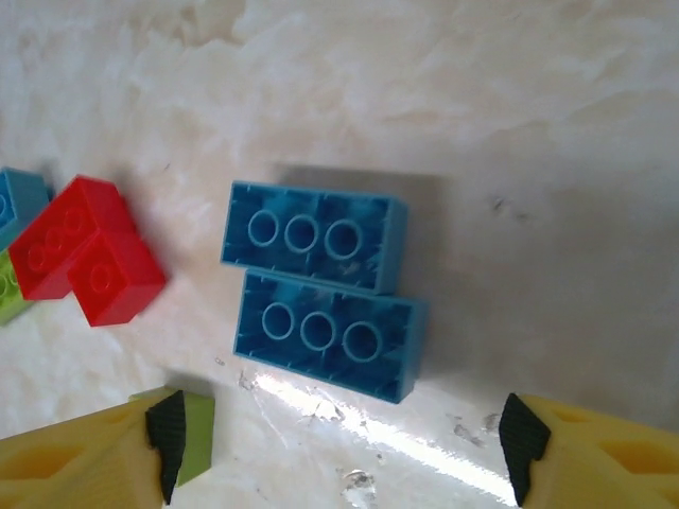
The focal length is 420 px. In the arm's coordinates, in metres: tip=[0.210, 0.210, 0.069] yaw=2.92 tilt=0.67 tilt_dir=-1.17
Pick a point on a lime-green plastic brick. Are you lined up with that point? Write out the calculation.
Lime-green plastic brick: pixel (13, 302)
Spot straight below the gripper: (397, 381)
Gap right in the picture: about -0.223 m
Gap up in the picture: about 0.024 m
Picture right, in the arm's axes = (cos(yaw), sin(yaw)) = (cos(2.92), sin(2.92)) = (-0.976, 0.220)
Picture up, in the arm's axes = (-sin(yaw), cos(yaw)) = (-0.220, -0.976)
Move = gap right * picture right + gap up * picture up = -0.223 * (-0.976, 0.220) + 0.024 * (-0.220, -0.976) = (0.212, -0.072) m
Target = tip + move = (0.210, 0.210) + (0.212, -0.072) = (0.422, 0.138) m
Length of the move = sqrt(0.212^2 + (-0.072)^2) = 0.224 m
Lined up (within 0.02 m)? 0.224 >= 0.02, so no
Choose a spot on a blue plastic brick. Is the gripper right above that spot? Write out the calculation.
Blue plastic brick: pixel (343, 239)
Spot straight below the gripper: (397, 381)
Gap right in the picture: about -0.020 m
Gap up in the picture: about 0.046 m
Picture right, in the arm's axes = (cos(yaw), sin(yaw)) = (cos(2.92), sin(2.92)) = (-0.976, 0.220)
Picture up, in the arm's axes = (-sin(yaw), cos(yaw)) = (-0.220, -0.976)
Move = gap right * picture right + gap up * picture up = -0.020 * (-0.976, 0.220) + 0.046 * (-0.220, -0.976) = (0.009, -0.049) m
Target = tip + move = (0.210, 0.210) + (0.009, -0.049) = (0.219, 0.161) m
Length of the move = sqrt(0.009^2 + (-0.049)^2) = 0.050 m
Lined up (within 0.02 m)? 0.050 >= 0.02, so no
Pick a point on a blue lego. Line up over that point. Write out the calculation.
Blue lego: pixel (24, 193)
Spot straight below the gripper: (397, 381)
Gap right in the picture: about -0.204 m
Gap up in the picture: about 0.082 m
Picture right, in the arm's axes = (cos(yaw), sin(yaw)) = (cos(2.92), sin(2.92)) = (-0.976, 0.220)
Picture up, in the arm's axes = (-sin(yaw), cos(yaw)) = (-0.220, -0.976)
Move = gap right * picture right + gap up * picture up = -0.204 * (-0.976, 0.220) + 0.082 * (-0.220, -0.976) = (0.181, -0.125) m
Target = tip + move = (0.210, 0.210) + (0.181, -0.125) = (0.391, 0.085) m
Length of the move = sqrt(0.181^2 + (-0.125)^2) = 0.220 m
Lined up already (within 0.02 m)? 0.220 >= 0.02, so no
